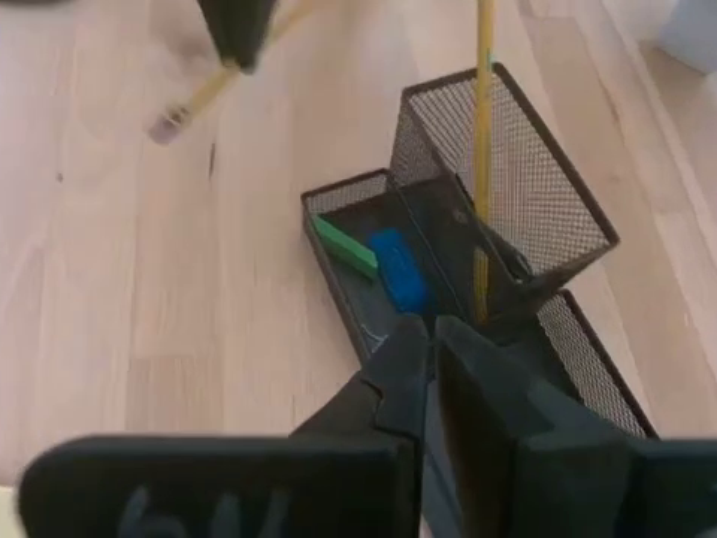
**The surface at (12, 57) is less than 60cm from camera, true?
A: No
B: Yes**
B

**Determine the additional camera distance of the surface at (680, 163) over the surface at (242, 260).
A: 11.8cm
B: 8.0cm
C: 5.4cm
D: 17.6cm**
C

**How far does the camera sit from the surface at (544, 299)?
A: 35.6cm
B: 23.5cm
C: 53.9cm
D: 15.5cm**
B

**What's the z-distance of the surface at (498, 455) from the camera?
A: 27.5cm
B: 56.5cm
C: 13.4cm
D: 6.5cm**
D

